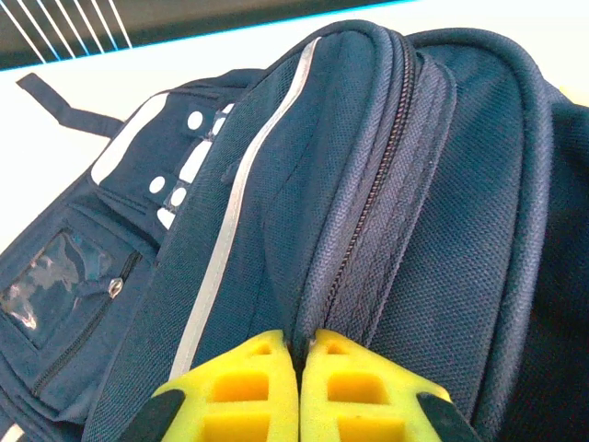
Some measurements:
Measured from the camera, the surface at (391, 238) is 9 cm away.
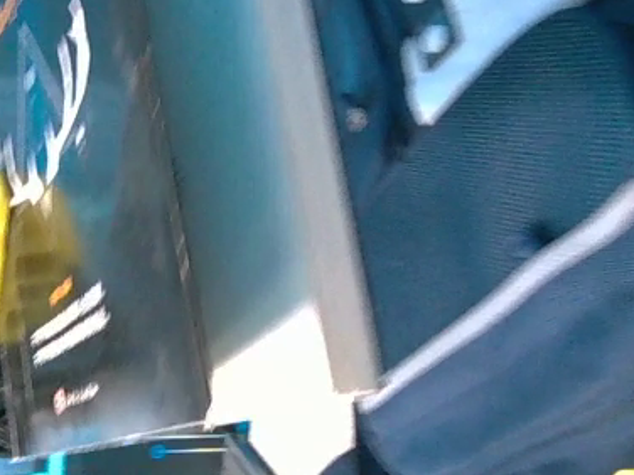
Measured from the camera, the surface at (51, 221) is 18 cm away.
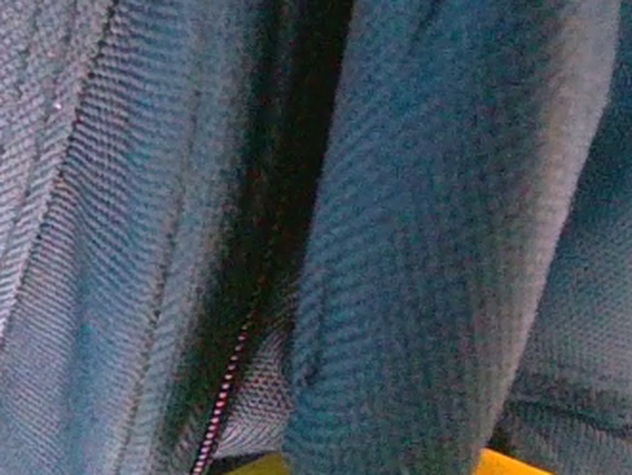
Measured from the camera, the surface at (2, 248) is 11 cm away.
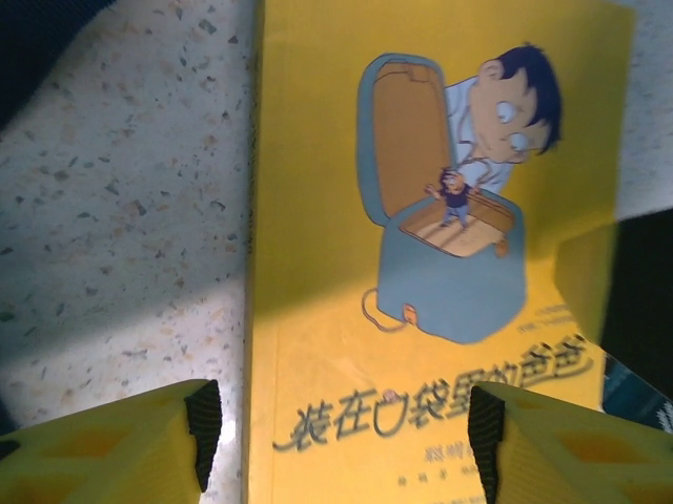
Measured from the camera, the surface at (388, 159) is 13 cm away.
